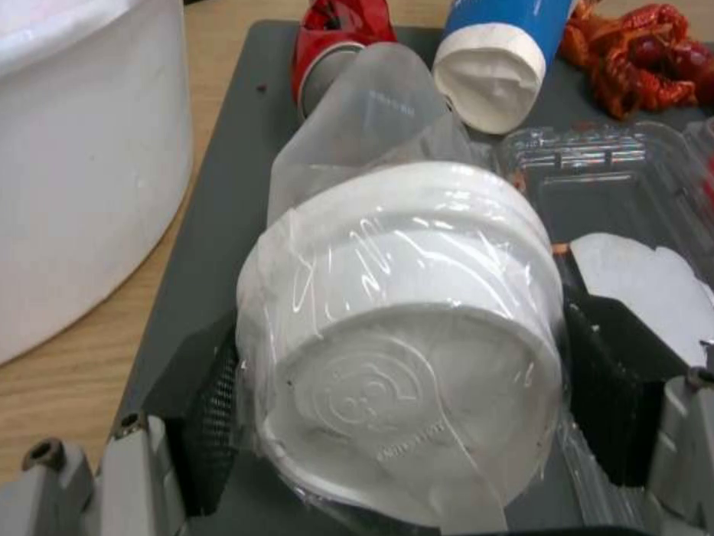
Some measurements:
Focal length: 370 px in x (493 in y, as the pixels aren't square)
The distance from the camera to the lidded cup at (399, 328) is 82 millimeters.
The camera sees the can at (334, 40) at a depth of 197 millimeters.
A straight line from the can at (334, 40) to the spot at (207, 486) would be 170 millimeters long.
